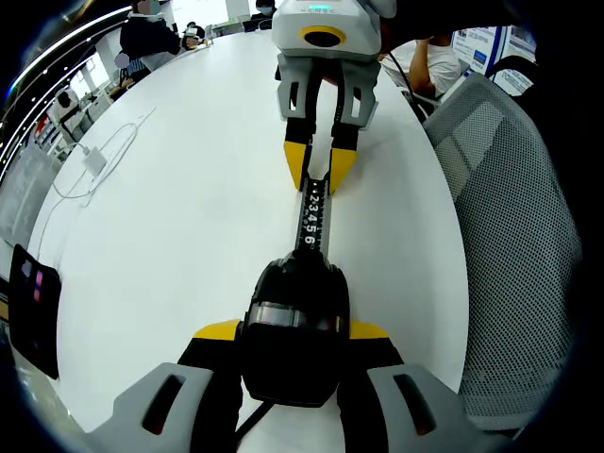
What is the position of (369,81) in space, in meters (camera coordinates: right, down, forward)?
(0.058, -0.121, 0.121)

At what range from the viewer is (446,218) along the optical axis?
181 mm

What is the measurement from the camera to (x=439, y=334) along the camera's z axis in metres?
0.131

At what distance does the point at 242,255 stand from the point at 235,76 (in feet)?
1.498

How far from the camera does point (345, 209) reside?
189 mm

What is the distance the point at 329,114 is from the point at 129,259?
33.3 cm

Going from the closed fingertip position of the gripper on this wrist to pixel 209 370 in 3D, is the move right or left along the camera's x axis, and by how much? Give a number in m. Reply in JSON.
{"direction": "left", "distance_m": 0.037}

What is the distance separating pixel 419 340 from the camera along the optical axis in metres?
0.131

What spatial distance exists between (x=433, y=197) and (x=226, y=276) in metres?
0.237

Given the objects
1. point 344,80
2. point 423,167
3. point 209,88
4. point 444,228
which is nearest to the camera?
point 344,80

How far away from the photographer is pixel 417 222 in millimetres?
181

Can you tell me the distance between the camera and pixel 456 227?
0.175m

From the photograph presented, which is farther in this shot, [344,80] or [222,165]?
[222,165]

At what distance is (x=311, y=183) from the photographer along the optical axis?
0.194m

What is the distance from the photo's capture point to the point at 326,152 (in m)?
0.224

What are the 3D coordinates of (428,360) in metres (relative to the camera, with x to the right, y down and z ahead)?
(0.117, 0.115, 0.121)

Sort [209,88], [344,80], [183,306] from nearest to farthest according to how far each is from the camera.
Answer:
[344,80]
[183,306]
[209,88]

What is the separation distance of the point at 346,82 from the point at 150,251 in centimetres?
25.1

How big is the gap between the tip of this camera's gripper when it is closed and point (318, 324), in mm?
44

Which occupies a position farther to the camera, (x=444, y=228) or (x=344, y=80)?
(x=444, y=228)

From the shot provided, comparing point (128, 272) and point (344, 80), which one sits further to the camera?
point (128, 272)

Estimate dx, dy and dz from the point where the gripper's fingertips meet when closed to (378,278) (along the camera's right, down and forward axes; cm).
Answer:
(6.6, -1.7, 4.3)

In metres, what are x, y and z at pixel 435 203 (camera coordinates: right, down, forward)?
(0.160, -0.032, 0.190)

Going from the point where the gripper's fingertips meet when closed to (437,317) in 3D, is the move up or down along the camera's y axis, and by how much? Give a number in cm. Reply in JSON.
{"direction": "down", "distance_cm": 2.1}

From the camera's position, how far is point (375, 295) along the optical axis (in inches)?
6.01

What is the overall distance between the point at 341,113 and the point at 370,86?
3.6cm
